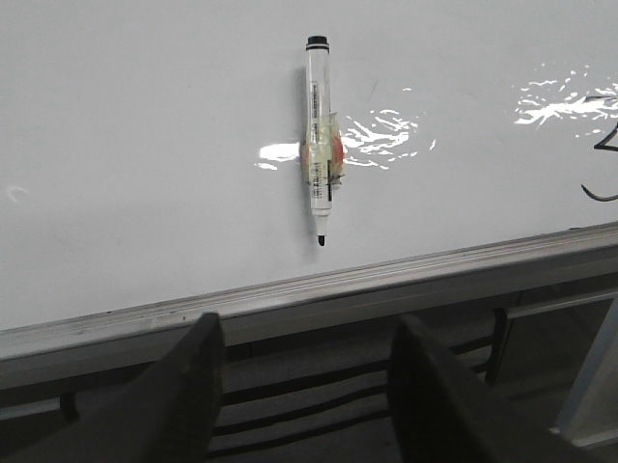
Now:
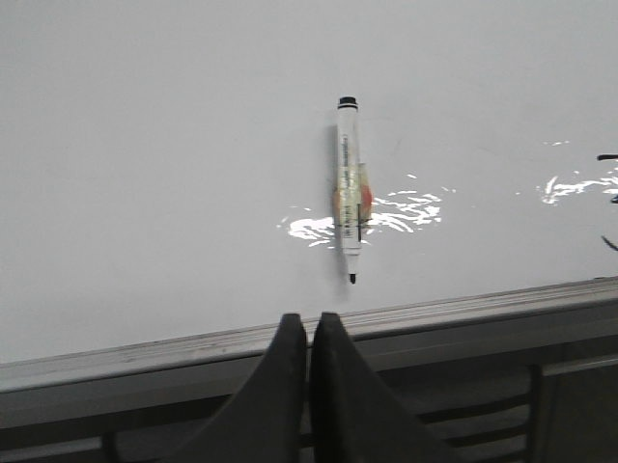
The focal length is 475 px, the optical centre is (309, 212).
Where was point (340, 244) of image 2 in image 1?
[309, 204]
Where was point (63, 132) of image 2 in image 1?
out of view
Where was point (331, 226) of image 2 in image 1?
[299, 182]
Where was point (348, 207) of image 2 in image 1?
[317, 164]
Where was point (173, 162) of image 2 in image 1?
[113, 110]
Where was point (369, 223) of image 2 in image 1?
[340, 179]
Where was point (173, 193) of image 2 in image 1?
[116, 147]
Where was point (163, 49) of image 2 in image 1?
out of view
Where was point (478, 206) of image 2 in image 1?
[456, 157]
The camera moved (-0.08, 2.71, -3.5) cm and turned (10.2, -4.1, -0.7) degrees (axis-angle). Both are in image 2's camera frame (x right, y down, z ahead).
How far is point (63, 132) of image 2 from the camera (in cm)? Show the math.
Match in image 1: out of view, so can't triangulate
Estimated depth ≈ 35.5 cm
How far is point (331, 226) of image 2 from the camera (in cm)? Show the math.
Match in image 1: (299, 182)
Lens distortion: small
Corrected for the turn = (299, 182) rotated by (-10.2, 4.1, 0.7) degrees = (333, 267)
Disparity in y = 267 − 226 = 41 px
Pixels from centre = 267 − 212 = 55 px
Depth = (focal length × move down − pixels from centre × move ahead) / disparity = (475 × 2.71 − 55 × (-3.5)) / 41 = (1287.25 − (-192.5)) / 41 = 1479.75 / 41 = 36.1 cm
